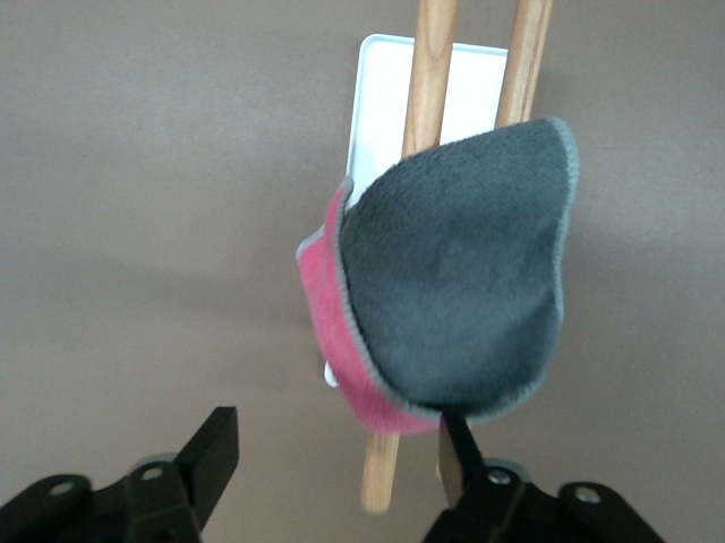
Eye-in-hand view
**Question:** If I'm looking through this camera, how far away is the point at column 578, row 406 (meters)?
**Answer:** Roughly 0.335 m from the viewpoint.

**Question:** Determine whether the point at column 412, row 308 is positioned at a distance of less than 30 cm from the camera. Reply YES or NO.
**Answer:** YES

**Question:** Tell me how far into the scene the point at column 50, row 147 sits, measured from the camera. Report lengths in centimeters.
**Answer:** It's roughly 30.2 cm from the lens.

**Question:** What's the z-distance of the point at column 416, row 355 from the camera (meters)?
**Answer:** 0.186 m or so.

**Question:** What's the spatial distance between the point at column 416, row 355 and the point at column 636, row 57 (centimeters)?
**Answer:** Looks like 25.2 cm.

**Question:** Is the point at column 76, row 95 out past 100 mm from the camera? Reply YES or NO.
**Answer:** YES

